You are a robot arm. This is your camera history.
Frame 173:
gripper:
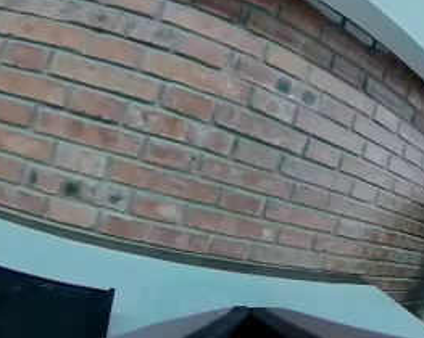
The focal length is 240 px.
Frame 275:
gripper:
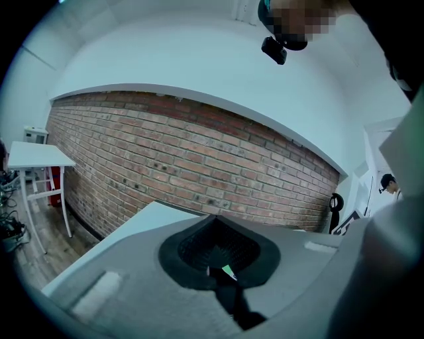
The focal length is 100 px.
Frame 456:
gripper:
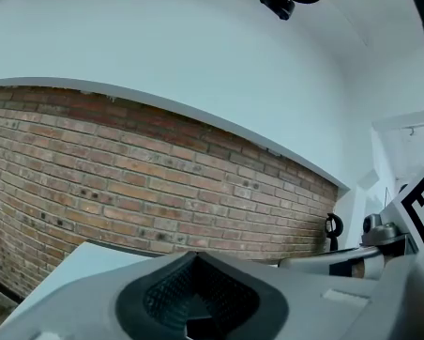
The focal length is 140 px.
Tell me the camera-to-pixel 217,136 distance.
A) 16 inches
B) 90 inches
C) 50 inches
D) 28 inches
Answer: D
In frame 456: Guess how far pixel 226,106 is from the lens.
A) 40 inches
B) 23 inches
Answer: B
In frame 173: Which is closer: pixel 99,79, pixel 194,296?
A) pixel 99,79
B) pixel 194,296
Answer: B
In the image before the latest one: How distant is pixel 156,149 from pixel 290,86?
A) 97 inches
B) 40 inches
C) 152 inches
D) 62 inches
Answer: B
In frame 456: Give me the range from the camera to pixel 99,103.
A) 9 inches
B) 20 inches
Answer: B
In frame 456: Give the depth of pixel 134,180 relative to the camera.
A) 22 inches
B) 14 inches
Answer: A
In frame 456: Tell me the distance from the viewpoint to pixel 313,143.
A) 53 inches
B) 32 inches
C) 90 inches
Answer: B
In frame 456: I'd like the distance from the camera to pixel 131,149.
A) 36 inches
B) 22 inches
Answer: B
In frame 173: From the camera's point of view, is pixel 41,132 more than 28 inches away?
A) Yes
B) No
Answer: B
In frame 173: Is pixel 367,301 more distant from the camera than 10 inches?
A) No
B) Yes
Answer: B
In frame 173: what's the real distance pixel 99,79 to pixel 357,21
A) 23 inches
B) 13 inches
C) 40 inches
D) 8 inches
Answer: A
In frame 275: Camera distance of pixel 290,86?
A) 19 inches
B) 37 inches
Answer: A
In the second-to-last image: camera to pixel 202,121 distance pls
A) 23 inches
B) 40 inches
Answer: A
